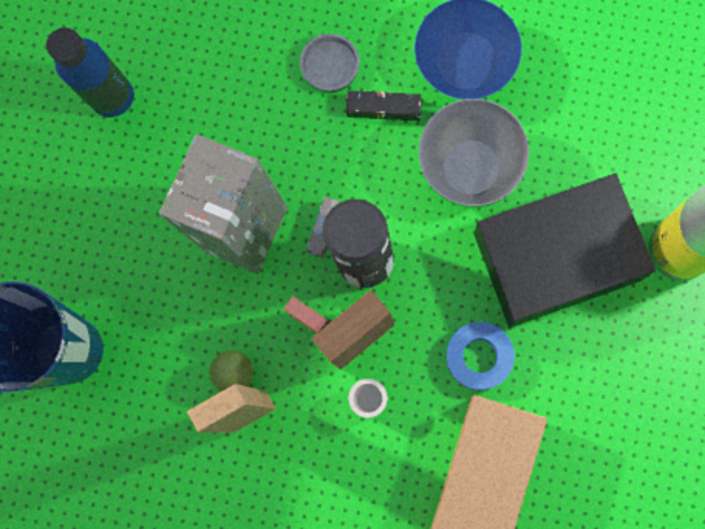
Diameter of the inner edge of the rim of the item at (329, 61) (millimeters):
51
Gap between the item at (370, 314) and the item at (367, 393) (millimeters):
21
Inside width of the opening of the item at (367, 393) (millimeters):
26
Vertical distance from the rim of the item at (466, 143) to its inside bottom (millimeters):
47
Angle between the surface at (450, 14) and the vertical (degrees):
34
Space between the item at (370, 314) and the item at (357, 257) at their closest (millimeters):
16
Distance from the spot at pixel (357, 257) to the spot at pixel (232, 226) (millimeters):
102
